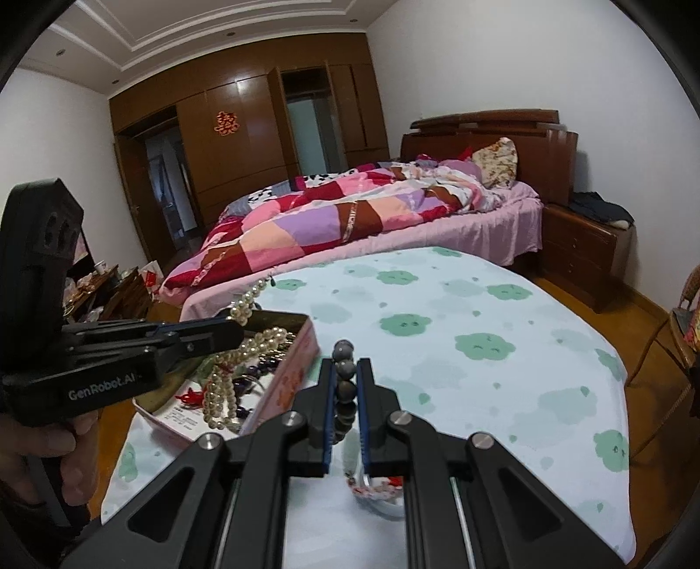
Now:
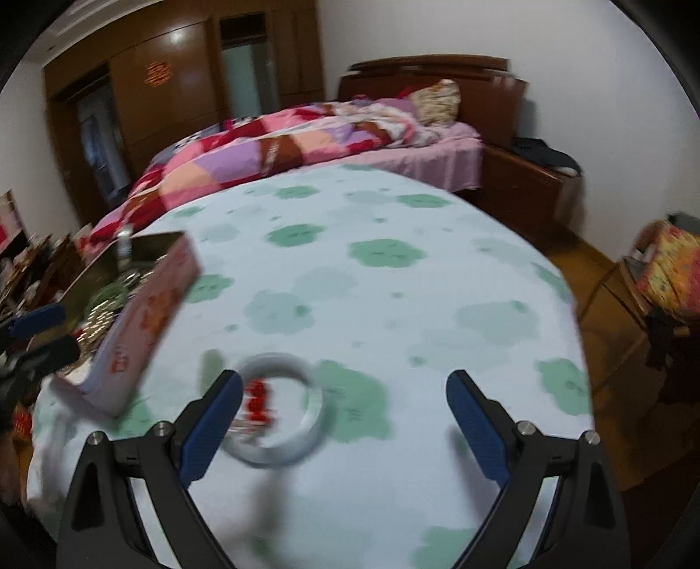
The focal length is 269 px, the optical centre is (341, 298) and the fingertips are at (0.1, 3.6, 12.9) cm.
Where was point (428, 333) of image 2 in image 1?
[519, 415]
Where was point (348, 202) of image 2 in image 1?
[446, 293]
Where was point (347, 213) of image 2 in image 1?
[447, 305]
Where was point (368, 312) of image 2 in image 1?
[476, 400]
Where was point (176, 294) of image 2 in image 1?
[302, 373]
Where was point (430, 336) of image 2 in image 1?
[520, 418]
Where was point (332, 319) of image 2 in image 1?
[449, 406]
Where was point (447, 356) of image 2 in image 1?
[532, 433]
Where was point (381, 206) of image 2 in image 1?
[475, 298]
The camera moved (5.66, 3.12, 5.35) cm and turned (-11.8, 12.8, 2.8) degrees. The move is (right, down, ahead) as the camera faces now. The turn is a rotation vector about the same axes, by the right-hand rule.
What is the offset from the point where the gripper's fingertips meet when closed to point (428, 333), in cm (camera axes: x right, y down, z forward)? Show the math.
Same point in image 1: (519, 415)
Lens distortion: too large to triangulate
Estimated depth ≈ 17.7 cm
Right of the camera ≈ 6.0 cm
Down from the camera ≈ 2.4 cm
Offset = (right, down, depth) - fingertips = (6.0, 2.4, 17.7) - (0.1, 3.6, 12.9) = (5.9, -1.2, 4.8) cm
Would the fingertips close on that exact spot? no
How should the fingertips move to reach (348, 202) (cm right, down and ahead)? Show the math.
Same point in image 1: (446, 293)
Lens distortion: too large to triangulate
Estimated depth ≈ 32.9 cm
Right of the camera ≈ 1.0 cm
Down from the camera ≈ -12.3 cm
Offset = (right, down, depth) - fingertips = (1.0, -12.3, 32.9) - (0.1, 3.6, 12.9) = (0.9, -15.9, 20.0) cm
Would the fingertips close on that exact spot? no
